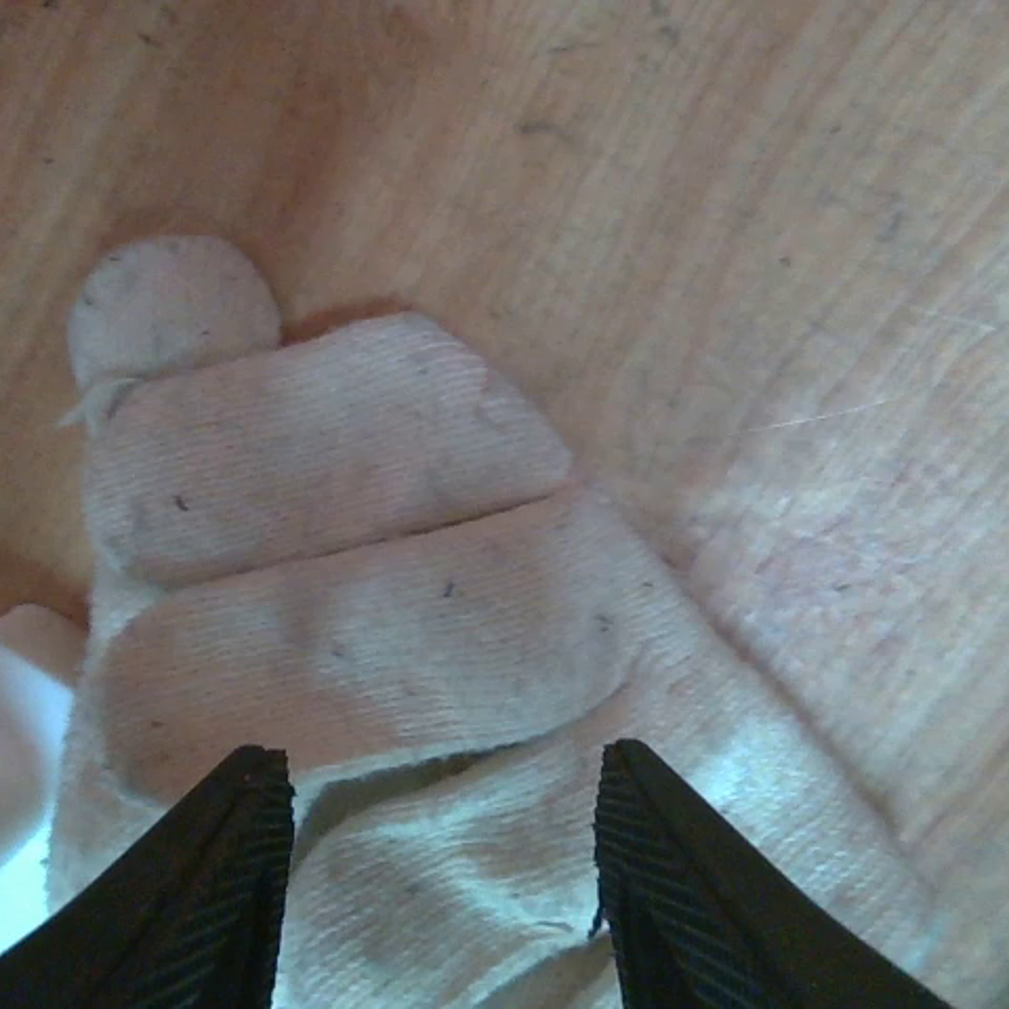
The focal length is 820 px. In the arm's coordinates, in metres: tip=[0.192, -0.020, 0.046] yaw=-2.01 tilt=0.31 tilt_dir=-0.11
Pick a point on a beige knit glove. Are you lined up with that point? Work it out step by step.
Beige knit glove: at (364, 572)
Spot straight below the gripper: (456, 738)
Offset right in the picture ≈ -0.013 m
Offset up in the picture ≈ 0.021 m
Picture right, in the arm's axes = (cos(yaw), sin(yaw)) = (cos(-2.01), sin(-2.01)) = (-0.425, -0.905)
Picture up, in the arm's axes = (-sin(yaw), cos(yaw)) = (0.905, -0.425)
Move = offset right × picture right + offset up × picture up = -0.013 × (-0.425, -0.905) + 0.021 × (0.905, -0.425) = (0.025, 0.003) m
Goal = tip + move = (0.192, -0.020) + (0.025, 0.003) = (0.217, -0.017) m
Length of the move = √(0.025² + 0.003²) = 0.025 m
Lined up (within 0.02 m)? 0.025 ≥ 0.02, so no
